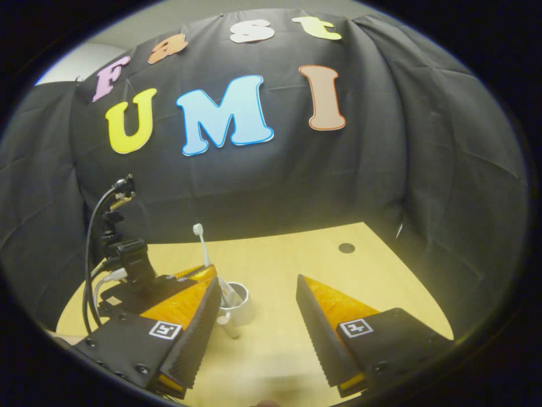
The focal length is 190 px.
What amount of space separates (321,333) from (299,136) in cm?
61.8

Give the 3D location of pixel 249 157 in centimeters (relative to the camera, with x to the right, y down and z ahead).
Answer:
(-7.4, -18.0, 61.2)

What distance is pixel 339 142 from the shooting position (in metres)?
0.591

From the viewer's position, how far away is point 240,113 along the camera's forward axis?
1.835 feet

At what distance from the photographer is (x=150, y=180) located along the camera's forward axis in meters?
0.629

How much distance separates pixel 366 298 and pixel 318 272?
6.33 inches

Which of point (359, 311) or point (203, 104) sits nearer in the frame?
point (359, 311)

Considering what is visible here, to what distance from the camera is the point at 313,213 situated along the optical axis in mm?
694

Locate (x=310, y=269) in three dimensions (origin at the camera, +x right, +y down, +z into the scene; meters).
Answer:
(0.111, 0.207, 0.463)

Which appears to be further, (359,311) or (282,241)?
(282,241)

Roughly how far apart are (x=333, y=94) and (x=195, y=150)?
56.2 cm

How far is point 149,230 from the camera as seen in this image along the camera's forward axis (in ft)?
2.300

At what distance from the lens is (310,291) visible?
0.116 meters

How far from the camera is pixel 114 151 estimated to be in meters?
0.570

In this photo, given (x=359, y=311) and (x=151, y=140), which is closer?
(x=359, y=311)

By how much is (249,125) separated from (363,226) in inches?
23.29

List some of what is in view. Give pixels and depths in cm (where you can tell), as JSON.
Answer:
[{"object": "cup", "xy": [236, 302], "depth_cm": 27.5}, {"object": "worktop", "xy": [282, 271], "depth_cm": 47.4}, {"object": "toothbrush", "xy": [201, 243]}]

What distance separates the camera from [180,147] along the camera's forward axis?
0.596 m
